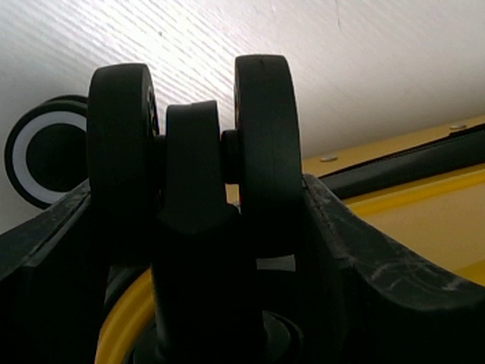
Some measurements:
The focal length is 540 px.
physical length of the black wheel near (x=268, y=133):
50 mm
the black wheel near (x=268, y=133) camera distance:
126 mm
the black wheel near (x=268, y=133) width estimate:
14 mm
